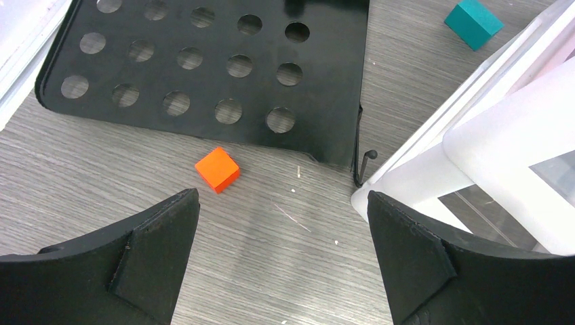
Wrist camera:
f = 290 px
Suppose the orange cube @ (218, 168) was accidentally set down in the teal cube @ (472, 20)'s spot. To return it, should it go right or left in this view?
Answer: Left.
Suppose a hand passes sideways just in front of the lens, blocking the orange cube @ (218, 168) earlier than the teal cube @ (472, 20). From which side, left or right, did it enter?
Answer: Left.
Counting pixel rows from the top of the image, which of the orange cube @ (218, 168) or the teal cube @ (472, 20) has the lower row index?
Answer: The teal cube.
